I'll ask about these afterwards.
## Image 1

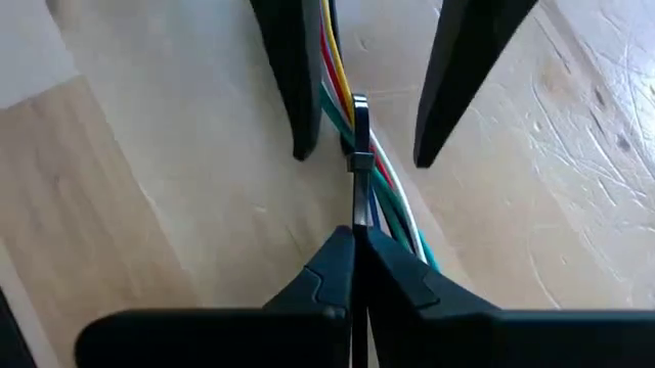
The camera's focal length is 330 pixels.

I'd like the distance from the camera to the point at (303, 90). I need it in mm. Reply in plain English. The camera depth at the point at (303, 90) is 90 mm.
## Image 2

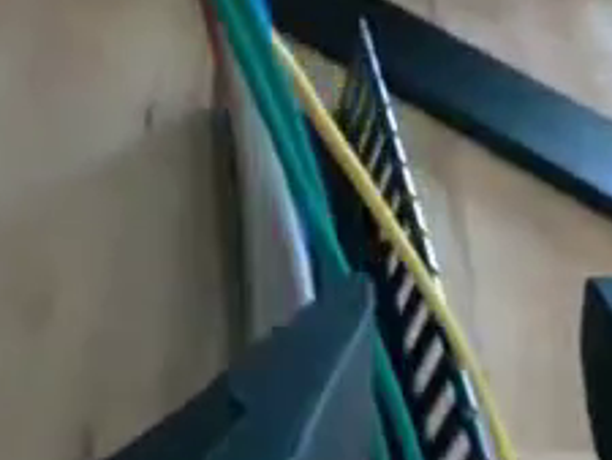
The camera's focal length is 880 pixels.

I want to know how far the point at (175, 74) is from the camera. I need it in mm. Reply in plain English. The point at (175, 74) has a depth from the camera of 348 mm.
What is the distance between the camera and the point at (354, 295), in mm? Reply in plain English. The range from the camera to the point at (354, 295) is 98 mm.
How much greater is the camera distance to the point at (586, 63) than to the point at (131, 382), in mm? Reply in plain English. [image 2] Along the optical axis, the point at (586, 63) is offset behind the point at (131, 382) by 158 mm.
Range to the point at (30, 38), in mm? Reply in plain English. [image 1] The camera sees the point at (30, 38) at a depth of 121 mm.
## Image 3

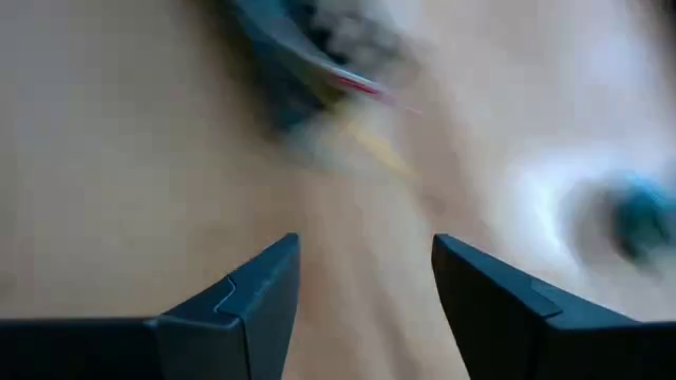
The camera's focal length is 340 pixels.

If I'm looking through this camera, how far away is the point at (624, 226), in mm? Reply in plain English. From the viewpoint of this photo, the point at (624, 226) is 234 mm away.
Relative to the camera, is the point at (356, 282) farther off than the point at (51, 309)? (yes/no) Yes
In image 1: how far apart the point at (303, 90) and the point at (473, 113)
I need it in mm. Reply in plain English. The straight-line distance between the point at (303, 90) and the point at (473, 113) is 76 mm.
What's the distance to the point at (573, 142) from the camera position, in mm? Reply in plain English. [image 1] By my estimate, the point at (573, 142) is 133 mm from the camera.
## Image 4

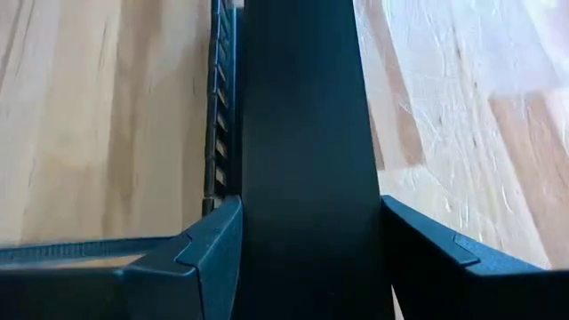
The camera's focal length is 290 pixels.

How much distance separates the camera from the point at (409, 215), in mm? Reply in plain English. The point at (409, 215) is at a depth of 87 mm.
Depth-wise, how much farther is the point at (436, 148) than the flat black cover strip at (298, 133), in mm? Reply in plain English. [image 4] The distance from the camera to the point at (436, 148) exceeds that to the flat black cover strip at (298, 133) by 52 mm.
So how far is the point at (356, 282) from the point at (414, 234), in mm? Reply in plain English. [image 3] The vector from the point at (356, 282) to the point at (414, 234) has a length of 40 mm.
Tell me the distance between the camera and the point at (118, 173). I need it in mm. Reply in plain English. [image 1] From the lens, the point at (118, 173) is about 116 mm away.
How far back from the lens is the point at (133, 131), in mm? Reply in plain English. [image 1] The z-distance from the camera to the point at (133, 131) is 119 mm.
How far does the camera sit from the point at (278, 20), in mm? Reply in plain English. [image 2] The distance between the camera and the point at (278, 20) comes out to 375 mm.
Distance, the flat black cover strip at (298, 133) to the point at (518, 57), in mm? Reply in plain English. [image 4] The real-world distance between the flat black cover strip at (298, 133) and the point at (518, 57) is approximately 160 mm.
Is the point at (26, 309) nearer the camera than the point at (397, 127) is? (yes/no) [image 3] Yes
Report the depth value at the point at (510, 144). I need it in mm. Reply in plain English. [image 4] The distance from the camera to the point at (510, 144) is 155 mm.
